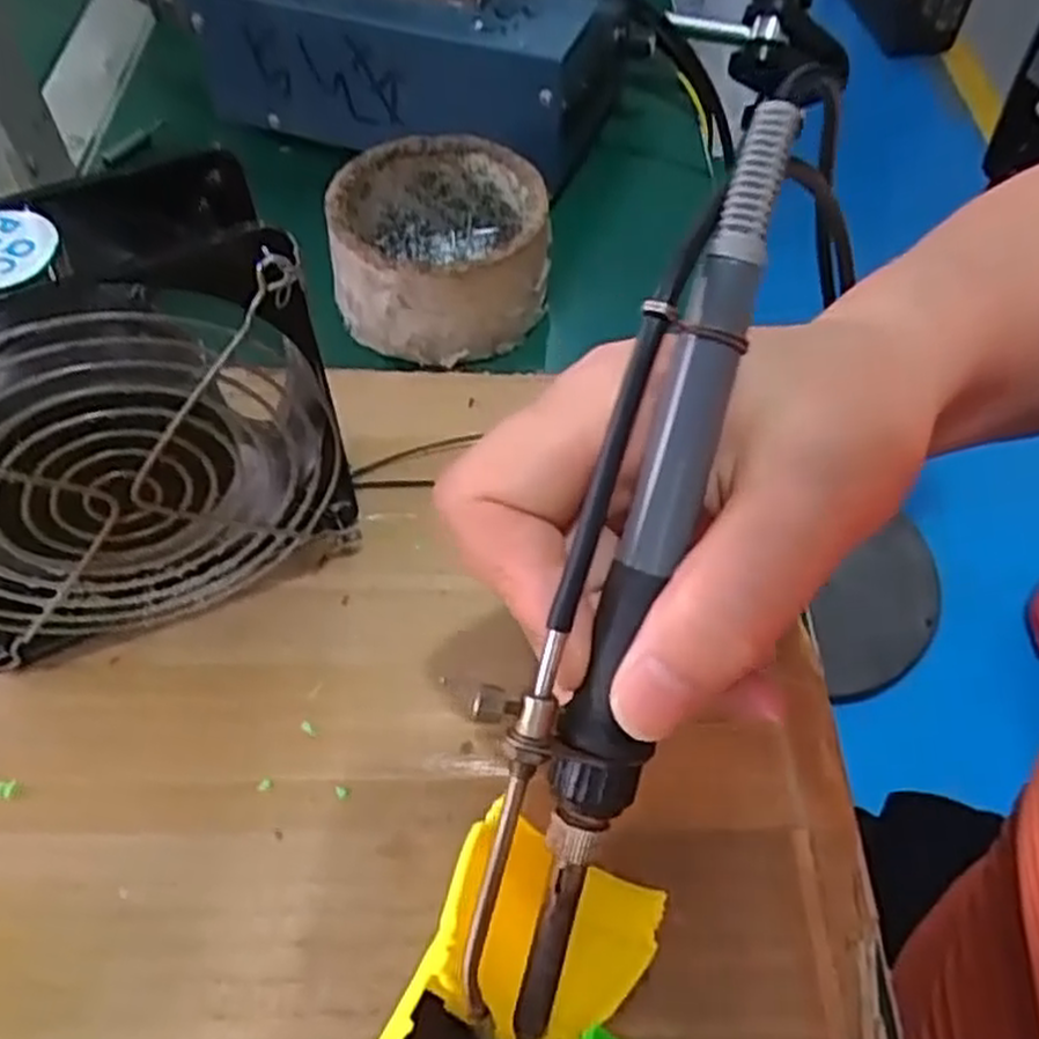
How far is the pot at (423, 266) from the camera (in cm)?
35.4
